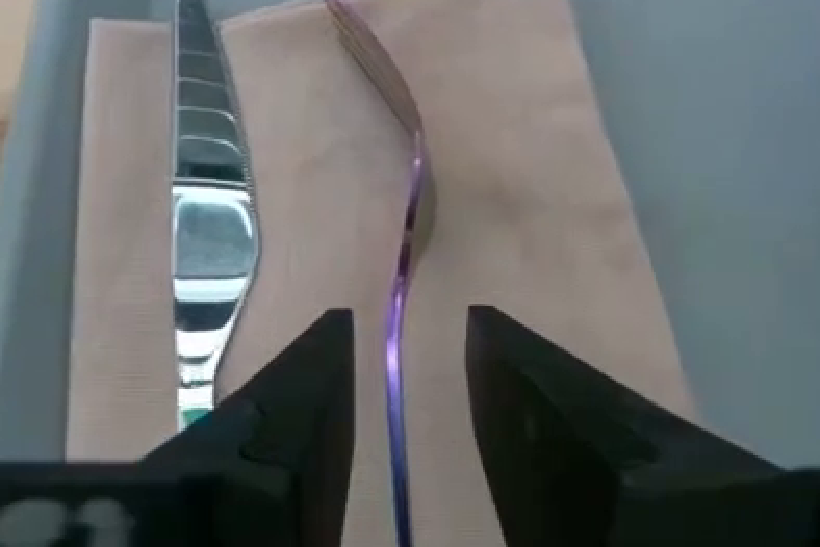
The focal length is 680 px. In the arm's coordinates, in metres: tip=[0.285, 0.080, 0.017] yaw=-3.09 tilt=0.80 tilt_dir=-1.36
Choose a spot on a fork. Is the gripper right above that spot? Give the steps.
Fork: at (394, 348)
Going straight down, the gripper lands at: (427, 370)
Offset right in the picture: about -0.006 m
Offset up in the picture: about 0.004 m
Picture right, in the arm's axes = (cos(yaw), sin(yaw)) = (cos(-3.09), sin(-3.09)) = (-0.999, -0.052)
Picture up, in the arm's axes = (-sin(yaw), cos(yaw)) = (0.052, -0.999)
Move = offset right * picture right + offset up * picture up = -0.006 * (-0.999, -0.052) + 0.004 * (0.052, -0.999) = (0.006, -0.004) m
Target = tip + move = (0.285, 0.080) + (0.006, -0.004) = (0.291, 0.076) m
Length of the move = sqrt(0.006^2 + (-0.004)^2) = 0.007 m
Lined up (within 0.02 m)? 0.007 < 0.02, so yes
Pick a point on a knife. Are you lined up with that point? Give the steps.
Knife: at (207, 194)
Going straight down, the gripper lands at: (427, 370)
Offset right in the picture: about -0.047 m
Offset up in the picture: about 0.041 m
Picture right, in the arm's axes = (cos(yaw), sin(yaw)) = (cos(-3.09), sin(-3.09)) = (-0.999, -0.052)
Picture up, in the arm's axes = (-sin(yaw), cos(yaw)) = (0.052, -0.999)
Move = offset right * picture right + offset up * picture up = -0.047 * (-0.999, -0.052) + 0.041 * (0.052, -0.999) = (0.049, -0.039) m
Target = tip + move = (0.285, 0.080) + (0.049, -0.039) = (0.334, 0.041) m
Length of the move = sqrt(0.049^2 + (-0.039)^2) = 0.063 m
Lined up (within 0.02 m)? 0.063 >= 0.02, so no
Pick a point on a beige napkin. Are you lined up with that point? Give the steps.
Beige napkin: at (517, 113)
Going straight down, the gripper lands at: (427, 370)
Offset right in the picture: about 0.023 m
Offset up in the picture: about 0.055 m
Picture right, in the arm's axes = (cos(yaw), sin(yaw)) = (cos(-3.09), sin(-3.09)) = (-0.999, -0.052)
Picture up, in the arm's axes = (-sin(yaw), cos(yaw)) = (0.052, -0.999)
Move = offset right * picture right + offset up * picture up = 0.023 * (-0.999, -0.052) + 0.055 * (0.052, -0.999) = (-0.020, -0.056) m
Target = tip + move = (0.285, 0.080) + (-0.020, -0.056) = (0.265, 0.024) m
Length of the move = sqrt((-0.020)^2 + (-0.056)^2) = 0.059 m
Lined up (within 0.02 m)? 0.059 >= 0.02, so no
